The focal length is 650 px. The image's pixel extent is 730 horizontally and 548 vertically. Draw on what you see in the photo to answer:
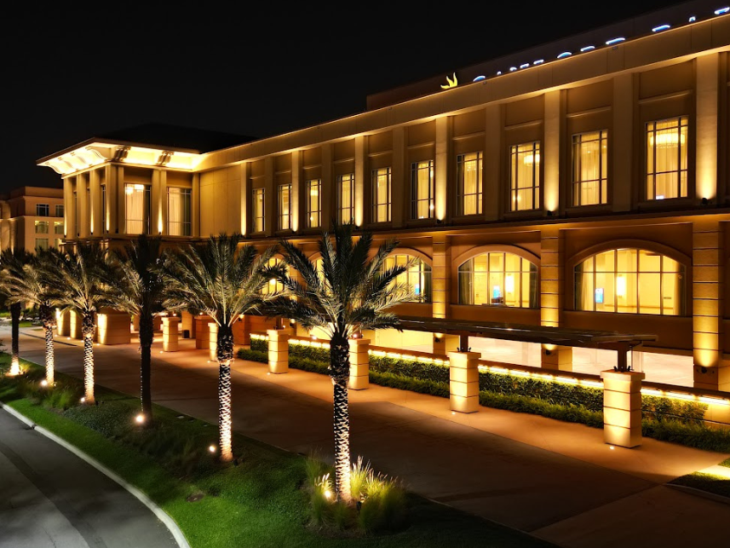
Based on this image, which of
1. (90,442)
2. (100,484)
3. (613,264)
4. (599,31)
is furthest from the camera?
(599,31)

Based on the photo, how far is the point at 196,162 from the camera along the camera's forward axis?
53.2 meters

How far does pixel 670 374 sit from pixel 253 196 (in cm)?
3069

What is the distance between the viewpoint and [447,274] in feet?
113

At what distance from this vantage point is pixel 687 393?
70.5 ft

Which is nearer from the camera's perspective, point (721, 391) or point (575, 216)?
point (721, 391)

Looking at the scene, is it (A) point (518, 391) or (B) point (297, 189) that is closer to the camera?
(A) point (518, 391)

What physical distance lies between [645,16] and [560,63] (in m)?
6.70

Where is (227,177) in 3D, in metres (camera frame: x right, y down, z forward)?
(-10.74, -7.54, 51.08)

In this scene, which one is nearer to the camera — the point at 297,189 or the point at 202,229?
the point at 297,189

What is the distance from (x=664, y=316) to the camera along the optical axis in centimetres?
2576

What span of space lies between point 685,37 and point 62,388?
1169 inches

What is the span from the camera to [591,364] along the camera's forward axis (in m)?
35.5

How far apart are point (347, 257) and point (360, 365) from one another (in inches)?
532

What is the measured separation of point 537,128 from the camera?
3060cm

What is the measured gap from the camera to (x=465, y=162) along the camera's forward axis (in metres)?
34.4

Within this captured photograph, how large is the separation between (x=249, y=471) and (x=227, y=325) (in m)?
5.04

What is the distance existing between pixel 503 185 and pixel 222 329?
1707 cm

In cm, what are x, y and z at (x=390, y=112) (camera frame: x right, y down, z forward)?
(146, -929, 3747)

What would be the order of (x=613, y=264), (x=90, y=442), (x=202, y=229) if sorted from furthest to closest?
(x=202, y=229) → (x=613, y=264) → (x=90, y=442)

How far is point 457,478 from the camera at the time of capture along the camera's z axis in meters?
17.2

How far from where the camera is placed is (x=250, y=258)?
70.5ft

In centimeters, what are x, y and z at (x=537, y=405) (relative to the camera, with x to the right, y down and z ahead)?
(630, 480, 2407)
